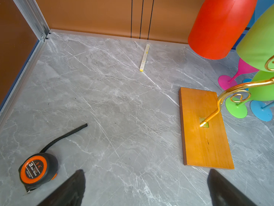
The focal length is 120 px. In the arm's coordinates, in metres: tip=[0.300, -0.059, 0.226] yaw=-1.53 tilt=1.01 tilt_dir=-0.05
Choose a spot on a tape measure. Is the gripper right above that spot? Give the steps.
Tape measure: at (38, 169)
Going straight down, the gripper lands at: (132, 182)
Offset right in the picture ≈ -0.178 m
Offset up in the picture ≈ 0.021 m
Picture right, in the arm's axes = (cos(yaw), sin(yaw)) = (cos(-1.53), sin(-1.53)) = (0.041, -0.999)
Picture up, in the arm's axes = (-sin(yaw), cos(yaw)) = (0.999, 0.041)
Move = offset right × picture right + offset up × picture up = -0.178 × (0.041, -0.999) + 0.021 × (0.999, 0.041) = (0.014, 0.179) m
Goal = tip + move = (0.300, -0.059) + (0.014, 0.179) = (0.314, 0.120) m
Length of the move = √(0.014² + 0.179²) = 0.180 m
Lined up (within 0.02 m)? 0.180 ≥ 0.02, so no
